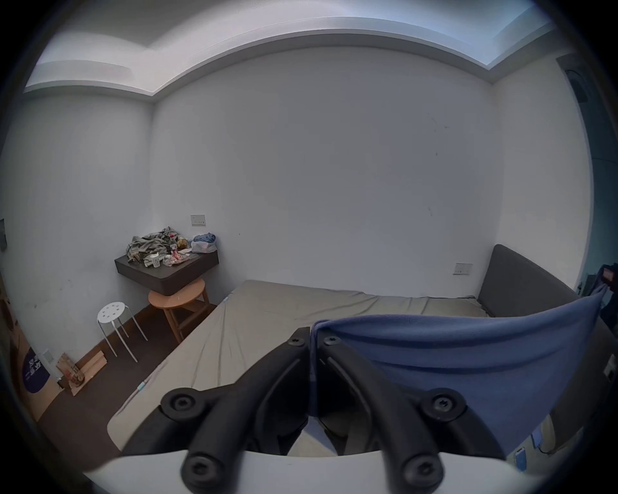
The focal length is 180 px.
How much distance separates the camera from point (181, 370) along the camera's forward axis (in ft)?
1.93

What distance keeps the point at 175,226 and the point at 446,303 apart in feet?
8.44

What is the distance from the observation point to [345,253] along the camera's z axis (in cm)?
127.5

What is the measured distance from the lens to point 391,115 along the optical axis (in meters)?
0.92

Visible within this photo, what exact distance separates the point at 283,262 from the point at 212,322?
684 millimetres

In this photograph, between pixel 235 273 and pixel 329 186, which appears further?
pixel 235 273

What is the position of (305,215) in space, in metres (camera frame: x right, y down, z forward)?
(-0.028, -0.223, 1.255)

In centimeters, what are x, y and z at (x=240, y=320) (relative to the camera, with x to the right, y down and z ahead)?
(-41.7, 44.3, 100.6)

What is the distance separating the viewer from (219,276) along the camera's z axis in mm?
1612

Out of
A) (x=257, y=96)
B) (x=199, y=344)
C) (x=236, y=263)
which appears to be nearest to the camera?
(x=199, y=344)

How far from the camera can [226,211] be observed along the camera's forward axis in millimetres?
1374

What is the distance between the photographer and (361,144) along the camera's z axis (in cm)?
103.1

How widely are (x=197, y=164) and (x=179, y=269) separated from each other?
2.985 feet

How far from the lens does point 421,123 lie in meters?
0.88

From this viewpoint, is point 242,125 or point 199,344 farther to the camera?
point 242,125

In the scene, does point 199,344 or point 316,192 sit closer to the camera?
point 199,344

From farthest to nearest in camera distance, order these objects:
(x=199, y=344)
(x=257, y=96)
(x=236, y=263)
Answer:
(x=236, y=263), (x=257, y=96), (x=199, y=344)

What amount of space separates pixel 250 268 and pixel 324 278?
2.063 ft

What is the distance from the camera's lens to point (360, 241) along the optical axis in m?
1.23

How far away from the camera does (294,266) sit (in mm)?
1392

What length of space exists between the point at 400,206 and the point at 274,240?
3.038ft

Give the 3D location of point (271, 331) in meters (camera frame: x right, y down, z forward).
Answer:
(-0.212, 0.468, 0.944)

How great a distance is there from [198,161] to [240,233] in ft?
2.52
